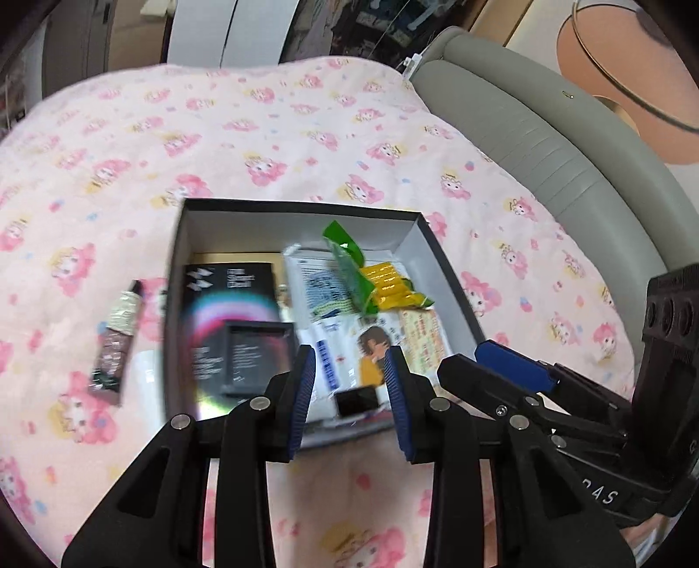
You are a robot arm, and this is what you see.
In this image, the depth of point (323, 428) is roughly 19.6 cm.
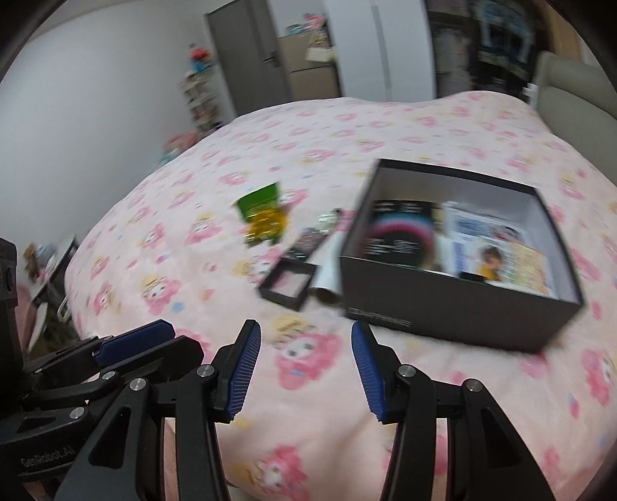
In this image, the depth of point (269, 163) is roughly 64.8 cm.
